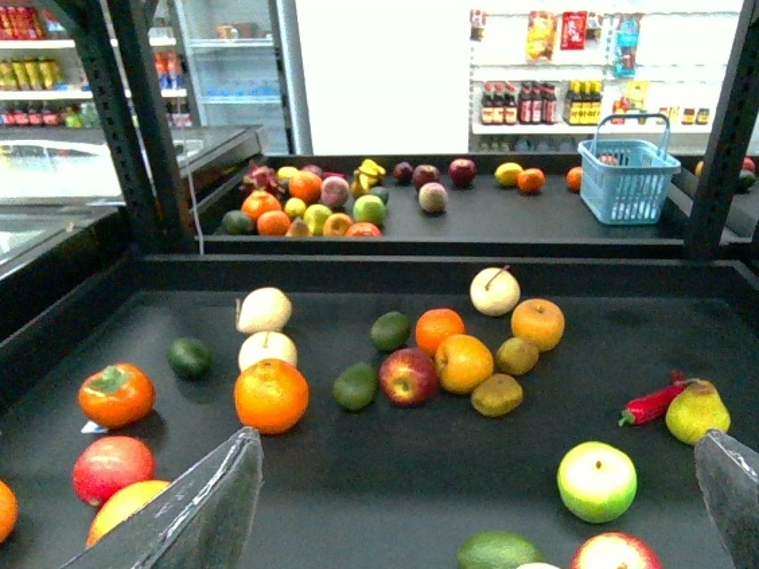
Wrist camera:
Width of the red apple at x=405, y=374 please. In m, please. 0.080 metres
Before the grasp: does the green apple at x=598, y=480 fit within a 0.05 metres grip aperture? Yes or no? No
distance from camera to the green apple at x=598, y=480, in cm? 56.1 centimetres
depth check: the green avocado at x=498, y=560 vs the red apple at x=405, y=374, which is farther The red apple
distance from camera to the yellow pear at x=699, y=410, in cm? 65.7 centimetres
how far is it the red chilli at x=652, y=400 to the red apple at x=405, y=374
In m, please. 0.335 metres
